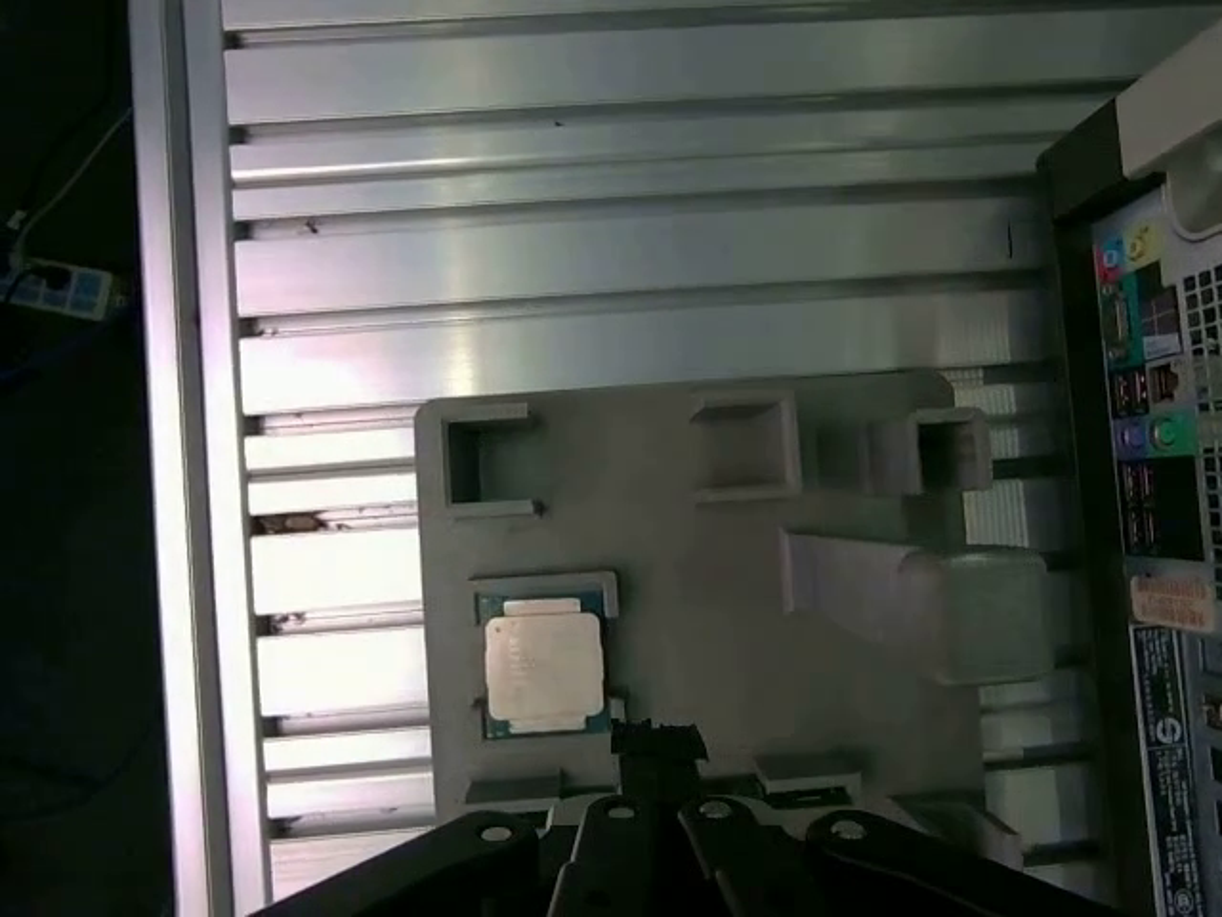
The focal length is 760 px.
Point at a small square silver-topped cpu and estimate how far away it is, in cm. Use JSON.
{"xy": [545, 644], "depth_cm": 28.1}
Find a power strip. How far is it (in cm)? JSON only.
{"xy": [90, 295], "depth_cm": 108.3}
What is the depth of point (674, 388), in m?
0.30
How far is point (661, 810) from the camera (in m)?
0.12
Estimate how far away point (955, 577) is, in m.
0.16
